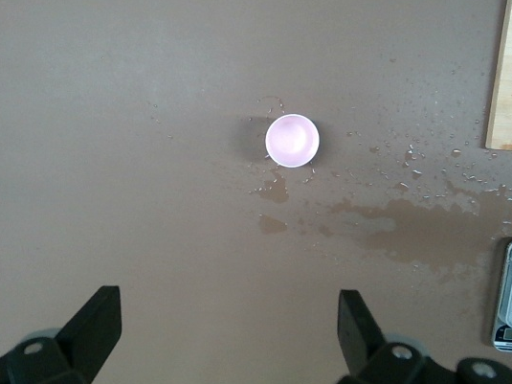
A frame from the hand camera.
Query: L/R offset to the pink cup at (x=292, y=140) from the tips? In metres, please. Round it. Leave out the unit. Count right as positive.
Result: +0.07
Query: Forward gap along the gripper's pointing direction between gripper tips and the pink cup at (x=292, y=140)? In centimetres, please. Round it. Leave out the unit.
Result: 41
